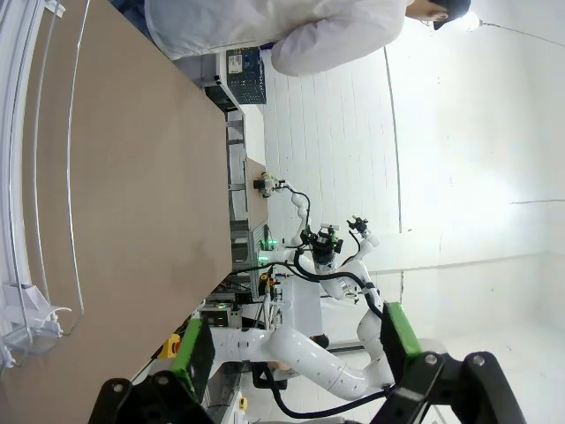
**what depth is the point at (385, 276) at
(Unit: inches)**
171.3 in.

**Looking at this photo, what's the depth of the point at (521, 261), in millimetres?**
3965 mm.

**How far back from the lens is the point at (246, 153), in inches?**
110.4 in.

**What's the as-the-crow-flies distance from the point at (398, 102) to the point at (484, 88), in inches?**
56.2 in.

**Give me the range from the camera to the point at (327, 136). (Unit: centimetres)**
430.5 cm.

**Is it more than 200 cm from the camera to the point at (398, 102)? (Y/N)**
Y.

